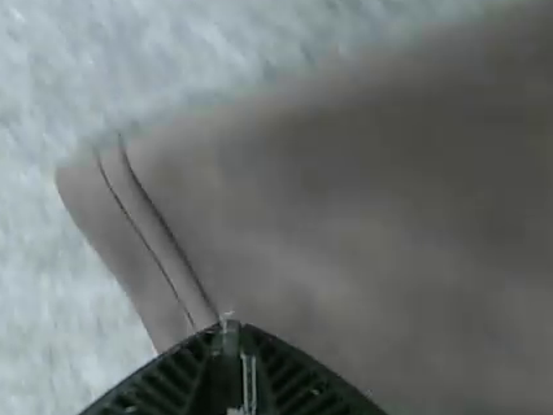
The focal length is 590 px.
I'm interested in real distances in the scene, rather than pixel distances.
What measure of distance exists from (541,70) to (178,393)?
10.7cm

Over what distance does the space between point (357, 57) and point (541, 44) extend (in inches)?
1.61

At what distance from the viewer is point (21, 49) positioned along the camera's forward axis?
0.14 m

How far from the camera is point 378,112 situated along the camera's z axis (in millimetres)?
142

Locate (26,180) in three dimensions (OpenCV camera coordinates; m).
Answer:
(-0.065, -0.007, 0.152)

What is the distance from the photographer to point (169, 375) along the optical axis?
0.11 m

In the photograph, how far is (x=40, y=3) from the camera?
0.14 meters

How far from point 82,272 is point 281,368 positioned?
7.8cm

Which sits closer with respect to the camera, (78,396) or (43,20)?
(43,20)

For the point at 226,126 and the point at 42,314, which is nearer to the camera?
the point at 226,126

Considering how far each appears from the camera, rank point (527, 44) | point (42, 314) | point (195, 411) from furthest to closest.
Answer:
point (42, 314) > point (527, 44) > point (195, 411)

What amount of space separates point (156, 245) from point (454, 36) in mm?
89

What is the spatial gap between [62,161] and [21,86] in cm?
2.0

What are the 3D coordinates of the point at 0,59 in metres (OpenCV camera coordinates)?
(-0.065, -0.035, 0.140)

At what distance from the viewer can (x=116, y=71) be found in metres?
0.14

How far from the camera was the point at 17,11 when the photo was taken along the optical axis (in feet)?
0.45

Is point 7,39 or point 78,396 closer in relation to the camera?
point 7,39

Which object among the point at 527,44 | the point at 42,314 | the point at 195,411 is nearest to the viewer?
the point at 195,411

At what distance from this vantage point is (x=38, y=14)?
13.7 centimetres

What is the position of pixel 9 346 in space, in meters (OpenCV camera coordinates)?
(-0.079, 0.041, 0.172)

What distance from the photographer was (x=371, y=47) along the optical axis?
5.54 inches

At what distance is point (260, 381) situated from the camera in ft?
0.36

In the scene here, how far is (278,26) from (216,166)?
0.04 metres
